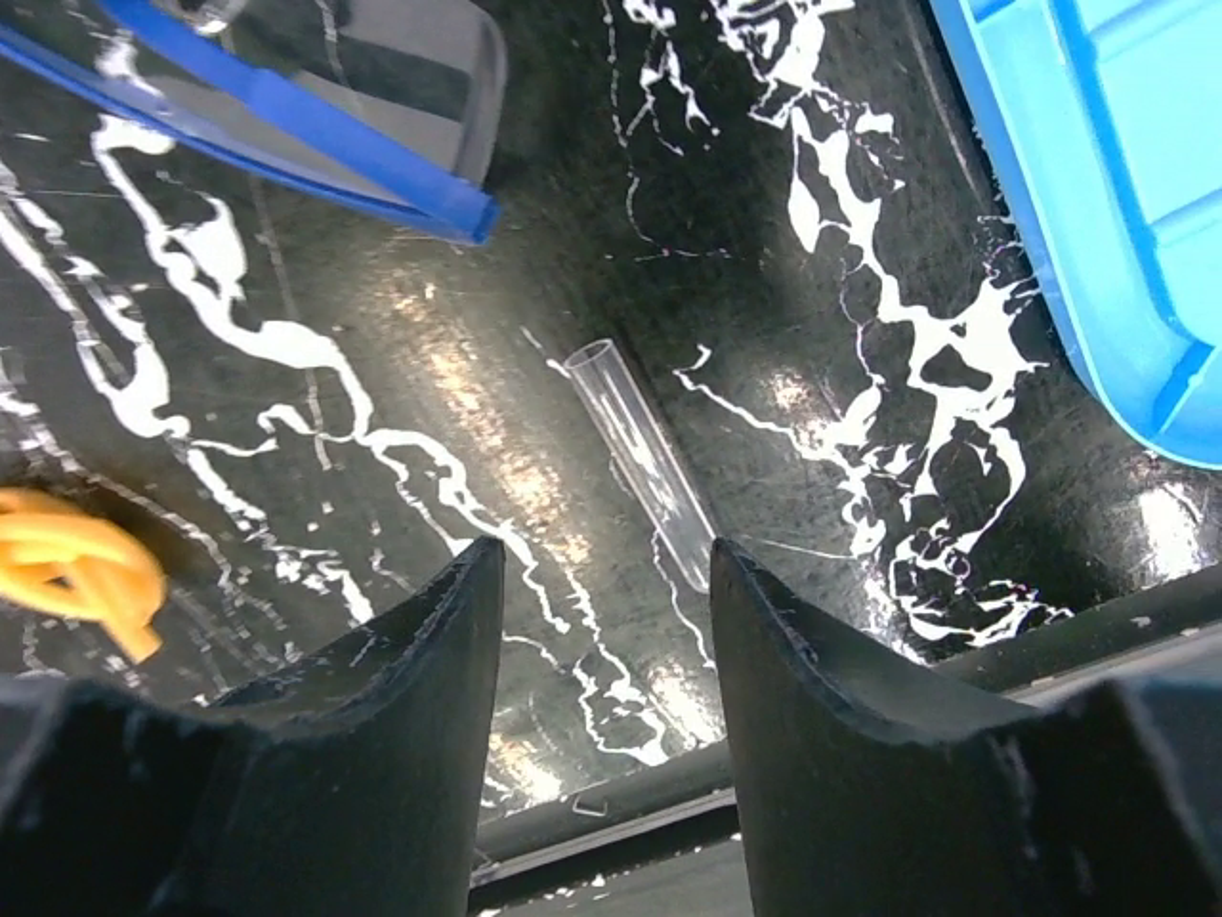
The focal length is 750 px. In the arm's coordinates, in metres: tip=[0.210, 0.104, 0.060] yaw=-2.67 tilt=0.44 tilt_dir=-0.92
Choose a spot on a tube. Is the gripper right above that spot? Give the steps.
Tube: pixel (600, 373)
Spot straight below the gripper: (628, 454)
Offset right in the image ~ -0.007 m
Offset up in the image ~ 0.022 m
Image right, in the arm's axes = (cos(yaw), sin(yaw)) = (cos(-2.67), sin(-2.67)) = (-0.891, -0.454)
Image up, in the arm's axes = (-sin(yaw), cos(yaw)) = (0.454, -0.891)
Move = offset right * image right + offset up * image up = -0.007 * (-0.891, -0.454) + 0.022 * (0.454, -0.891) = (0.016, -0.016) m
Goal = tip + move = (0.210, 0.104) + (0.016, -0.016) = (0.226, 0.088) m
Distance to move = sqrt(0.016**2 + (-0.016)**2) = 0.023 m
Lined up (within 0.02 m)? 0.023 >= 0.02, so no
